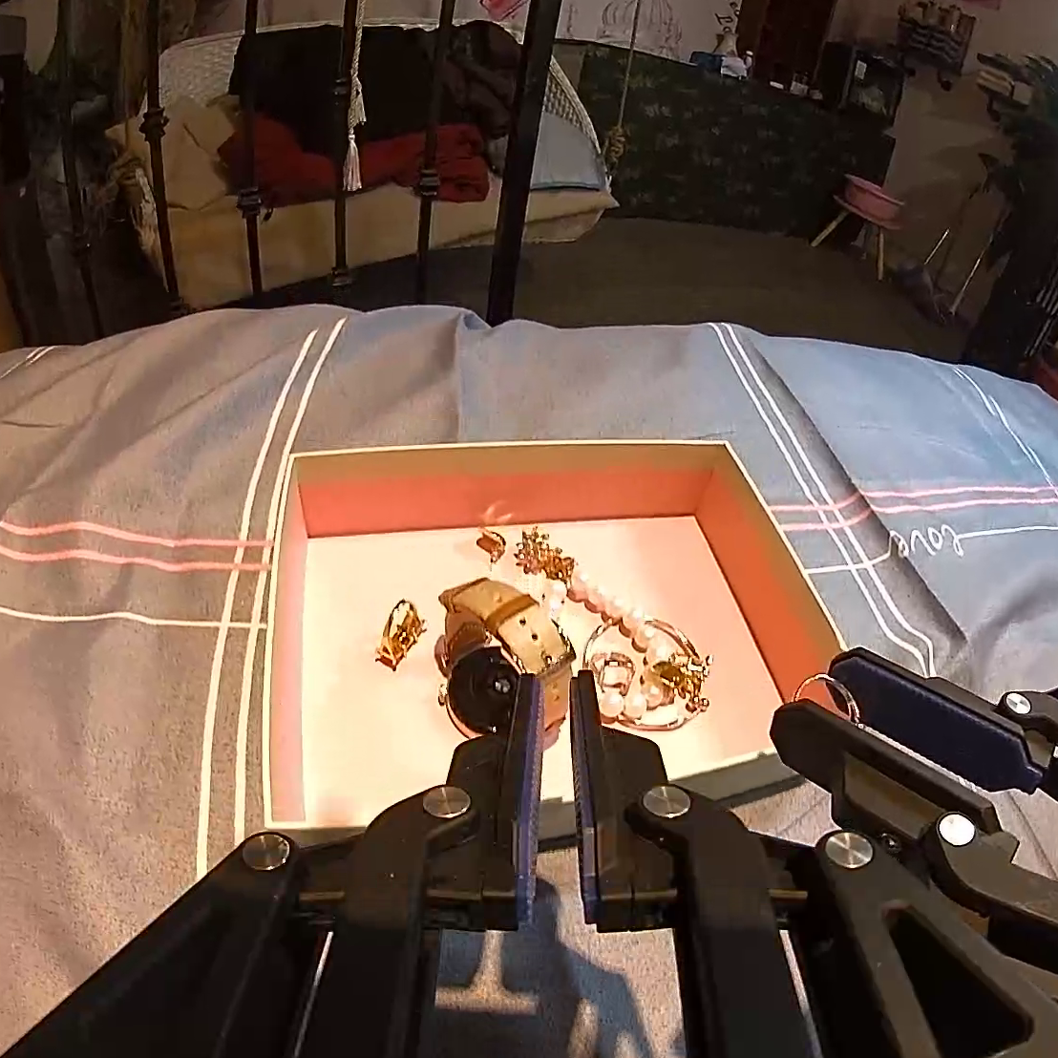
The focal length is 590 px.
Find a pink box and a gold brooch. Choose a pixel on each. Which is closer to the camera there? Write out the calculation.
Pink box: at (668, 526), depth ≈ 28.9 cm
Gold brooch: at (404, 625), depth ≈ 22.1 cm
Compare the depths: 22.1 < 28.9
Answer: gold brooch
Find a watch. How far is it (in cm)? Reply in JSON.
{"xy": [483, 608], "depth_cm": 17.6}
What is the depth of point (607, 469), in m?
0.262
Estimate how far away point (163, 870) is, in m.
0.136
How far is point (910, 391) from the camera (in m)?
0.437
